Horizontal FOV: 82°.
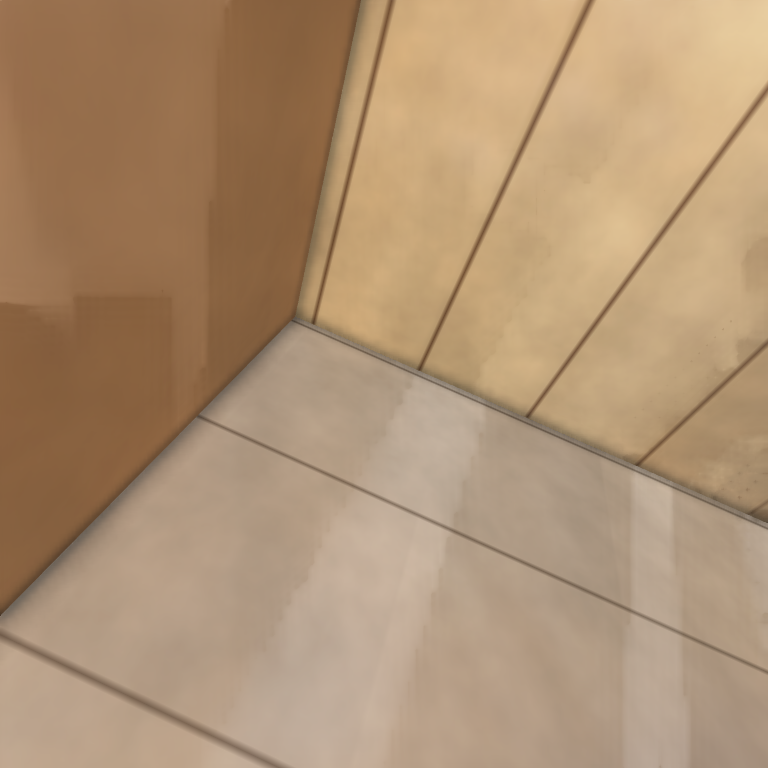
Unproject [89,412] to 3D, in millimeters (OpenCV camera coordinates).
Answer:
(-348, 34, 521)

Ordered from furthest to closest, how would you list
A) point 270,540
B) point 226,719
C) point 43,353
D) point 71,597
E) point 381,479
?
1. point 381,479
2. point 270,540
3. point 71,597
4. point 226,719
5. point 43,353

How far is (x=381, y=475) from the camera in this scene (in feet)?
2.786

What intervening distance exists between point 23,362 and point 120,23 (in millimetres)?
298

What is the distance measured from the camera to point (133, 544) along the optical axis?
2.047 feet

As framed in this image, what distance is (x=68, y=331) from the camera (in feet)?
1.437

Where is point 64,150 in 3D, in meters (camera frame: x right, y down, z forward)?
(-0.257, -0.188, 0.355)

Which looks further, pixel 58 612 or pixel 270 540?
pixel 270 540

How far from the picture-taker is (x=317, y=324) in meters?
1.146

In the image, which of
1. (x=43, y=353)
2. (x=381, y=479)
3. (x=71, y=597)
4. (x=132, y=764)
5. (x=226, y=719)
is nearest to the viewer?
(x=43, y=353)

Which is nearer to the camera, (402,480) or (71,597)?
(71,597)

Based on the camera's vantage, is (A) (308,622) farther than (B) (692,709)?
No

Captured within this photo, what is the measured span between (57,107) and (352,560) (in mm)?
646

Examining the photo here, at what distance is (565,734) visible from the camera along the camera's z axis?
611mm

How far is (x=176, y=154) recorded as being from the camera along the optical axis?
0.479 meters

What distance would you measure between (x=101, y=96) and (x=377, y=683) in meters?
0.711

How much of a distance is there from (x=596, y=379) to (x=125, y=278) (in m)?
0.944

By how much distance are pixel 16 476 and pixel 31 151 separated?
31.7cm

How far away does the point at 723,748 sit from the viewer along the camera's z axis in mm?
662

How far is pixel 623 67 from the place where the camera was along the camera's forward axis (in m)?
0.703

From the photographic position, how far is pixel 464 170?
84.9 centimetres

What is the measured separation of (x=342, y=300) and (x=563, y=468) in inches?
25.95

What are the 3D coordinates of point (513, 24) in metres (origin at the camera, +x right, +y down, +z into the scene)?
(0.208, -0.578, 0.710)
